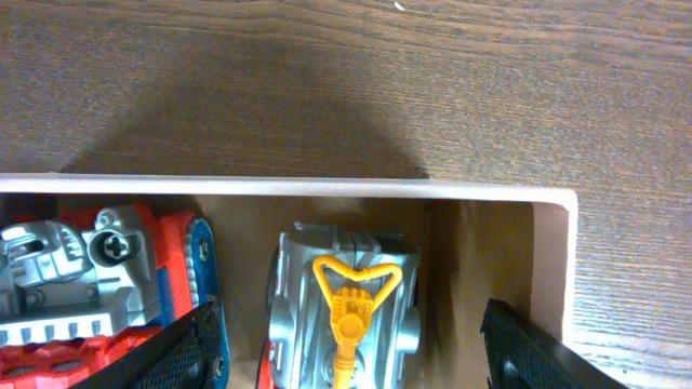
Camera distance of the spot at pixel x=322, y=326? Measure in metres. 0.121 metres
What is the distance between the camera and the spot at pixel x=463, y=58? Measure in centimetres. 17.3 centimetres
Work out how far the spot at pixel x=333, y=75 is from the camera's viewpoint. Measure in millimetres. 172 millimetres
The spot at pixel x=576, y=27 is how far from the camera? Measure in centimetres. 17.4 centimetres
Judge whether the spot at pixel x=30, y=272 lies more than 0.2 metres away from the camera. No
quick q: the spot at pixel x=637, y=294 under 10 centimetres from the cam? No
